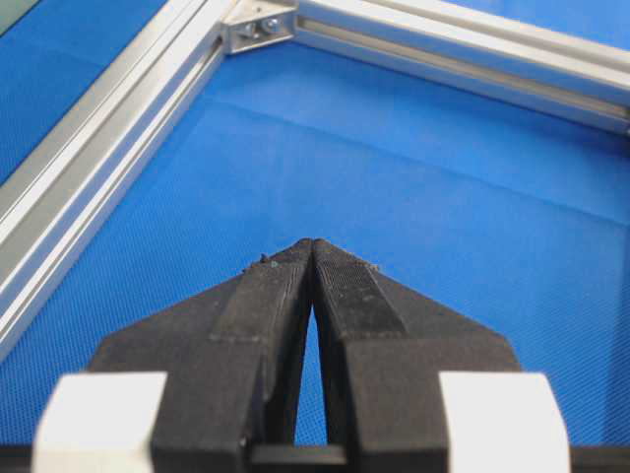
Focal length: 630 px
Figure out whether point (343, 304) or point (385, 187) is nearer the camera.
point (343, 304)
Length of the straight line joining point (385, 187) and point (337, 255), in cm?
16.0
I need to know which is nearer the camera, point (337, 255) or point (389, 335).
point (389, 335)
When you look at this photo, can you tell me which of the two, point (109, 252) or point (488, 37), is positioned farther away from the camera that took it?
point (488, 37)
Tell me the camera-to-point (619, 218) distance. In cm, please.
28.4
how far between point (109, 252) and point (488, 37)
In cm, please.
20.2
